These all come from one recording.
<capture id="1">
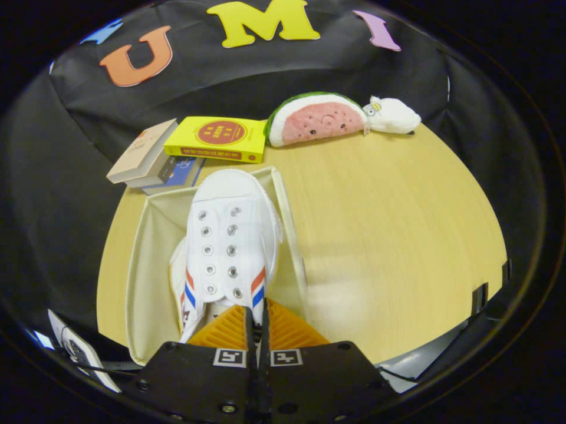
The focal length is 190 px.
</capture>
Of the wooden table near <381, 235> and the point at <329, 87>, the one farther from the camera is the point at <329, 87>.
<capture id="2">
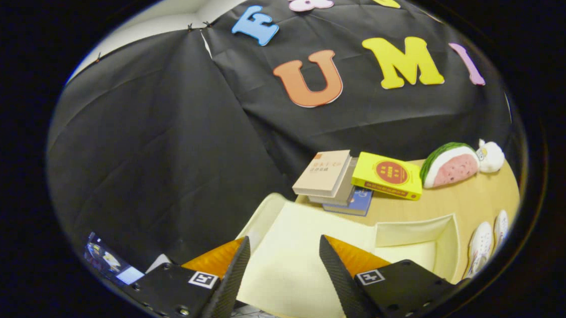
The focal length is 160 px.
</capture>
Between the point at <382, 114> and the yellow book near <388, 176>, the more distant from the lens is the point at <382, 114>.
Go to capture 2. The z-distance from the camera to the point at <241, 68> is 819 mm.
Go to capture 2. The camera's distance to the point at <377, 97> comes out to 629 mm.
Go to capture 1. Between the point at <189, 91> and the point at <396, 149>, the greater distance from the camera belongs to the point at <189, 91>.
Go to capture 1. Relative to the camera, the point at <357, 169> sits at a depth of 364 mm.
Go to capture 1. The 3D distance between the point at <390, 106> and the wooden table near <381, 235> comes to 398 mm.
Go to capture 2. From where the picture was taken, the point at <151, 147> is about 552 mm away.
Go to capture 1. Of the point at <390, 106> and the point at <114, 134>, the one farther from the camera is the point at <114, 134>.
